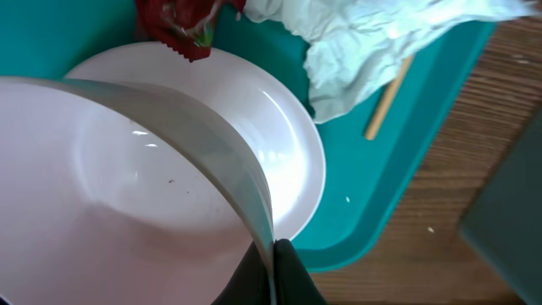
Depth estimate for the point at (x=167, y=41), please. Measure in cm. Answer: About 12.4 cm.
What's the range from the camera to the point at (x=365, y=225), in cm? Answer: It's about 24.0 cm away.
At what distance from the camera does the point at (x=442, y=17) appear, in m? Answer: Maybe 0.137 m.
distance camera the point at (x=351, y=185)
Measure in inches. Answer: Its depth is about 8.7 in.
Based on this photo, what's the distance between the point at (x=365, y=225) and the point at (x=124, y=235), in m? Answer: I'd say 0.188 m.
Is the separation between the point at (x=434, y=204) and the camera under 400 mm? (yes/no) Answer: yes
